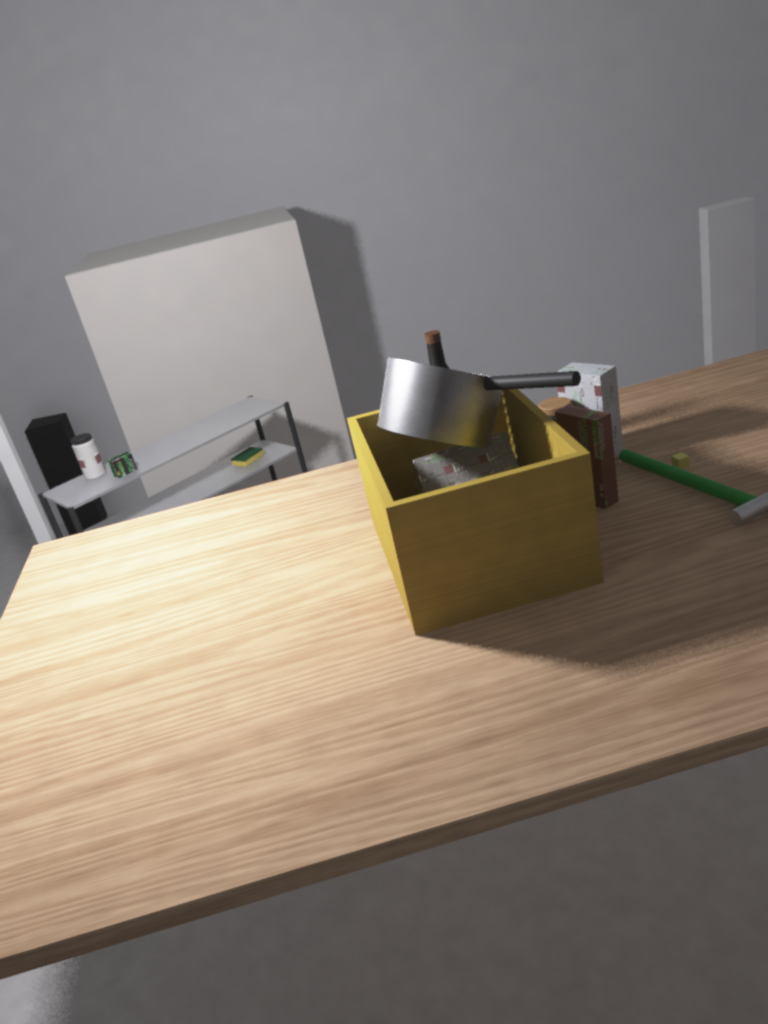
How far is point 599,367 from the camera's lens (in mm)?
1582

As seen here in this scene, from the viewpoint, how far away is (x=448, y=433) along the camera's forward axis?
1.318m

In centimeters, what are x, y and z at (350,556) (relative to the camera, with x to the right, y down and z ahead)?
(-6.1, 8.1, 150.8)

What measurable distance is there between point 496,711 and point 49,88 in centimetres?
352.8

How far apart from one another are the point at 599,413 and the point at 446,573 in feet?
1.401

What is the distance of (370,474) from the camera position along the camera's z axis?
4.205 feet

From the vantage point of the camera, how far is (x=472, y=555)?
120.8 centimetres

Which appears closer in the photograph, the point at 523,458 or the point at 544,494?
the point at 544,494

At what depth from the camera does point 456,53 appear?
3.407 meters

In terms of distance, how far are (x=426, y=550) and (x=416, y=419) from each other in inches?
9.46

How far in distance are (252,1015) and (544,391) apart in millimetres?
3025

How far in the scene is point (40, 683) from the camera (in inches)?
53.14

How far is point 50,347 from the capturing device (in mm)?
4002

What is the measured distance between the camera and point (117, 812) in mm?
1048

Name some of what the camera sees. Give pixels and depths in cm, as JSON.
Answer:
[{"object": "hammer", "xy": [704, 485], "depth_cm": 142.8}]

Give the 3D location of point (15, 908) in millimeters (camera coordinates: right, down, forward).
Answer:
(-420, 452, 945)

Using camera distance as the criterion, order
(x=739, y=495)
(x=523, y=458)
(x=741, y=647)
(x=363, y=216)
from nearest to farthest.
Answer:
(x=741, y=647) < (x=739, y=495) < (x=523, y=458) < (x=363, y=216)
